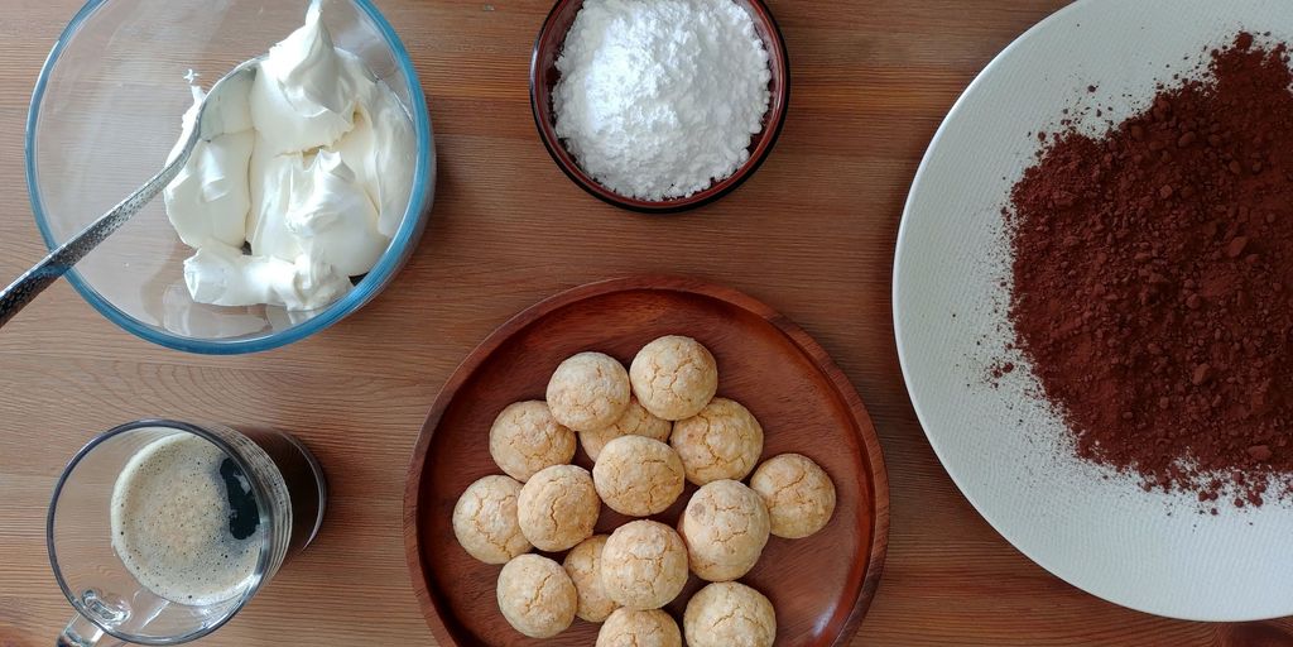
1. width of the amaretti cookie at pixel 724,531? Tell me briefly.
roughly 0.040 meters
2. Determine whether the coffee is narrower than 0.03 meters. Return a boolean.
False
